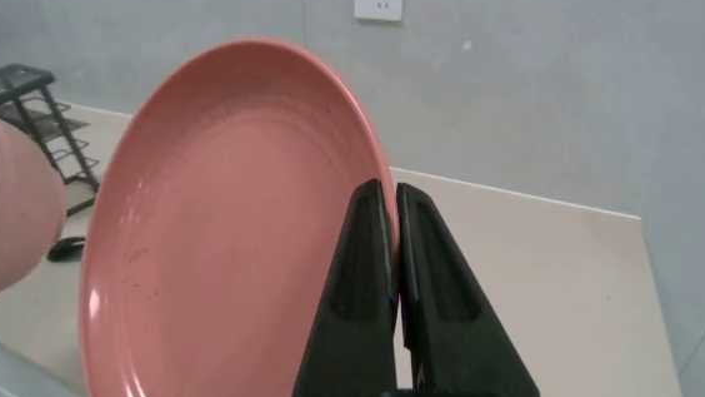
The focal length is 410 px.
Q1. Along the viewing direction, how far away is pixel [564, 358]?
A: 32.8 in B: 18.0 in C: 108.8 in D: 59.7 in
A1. B

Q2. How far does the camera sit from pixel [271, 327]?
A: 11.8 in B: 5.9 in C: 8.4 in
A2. B

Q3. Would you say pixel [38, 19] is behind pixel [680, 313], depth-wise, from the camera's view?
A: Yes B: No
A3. A

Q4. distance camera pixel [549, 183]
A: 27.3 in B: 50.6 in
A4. A

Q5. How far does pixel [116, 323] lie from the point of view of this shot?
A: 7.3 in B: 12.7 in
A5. A

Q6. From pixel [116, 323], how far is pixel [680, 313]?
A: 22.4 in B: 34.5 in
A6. B

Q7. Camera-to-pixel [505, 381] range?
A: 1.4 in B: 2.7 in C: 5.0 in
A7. B

